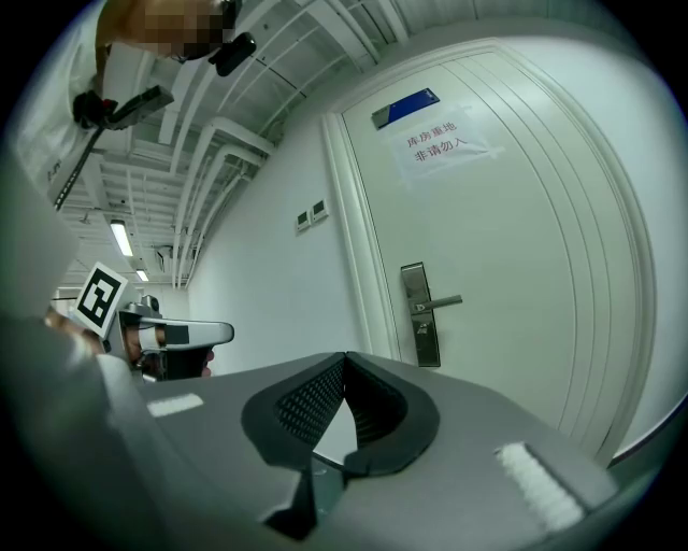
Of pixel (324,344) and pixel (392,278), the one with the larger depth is pixel (324,344).
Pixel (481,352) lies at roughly 14.2 inches from the camera.
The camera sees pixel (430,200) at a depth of 17.2 inches.
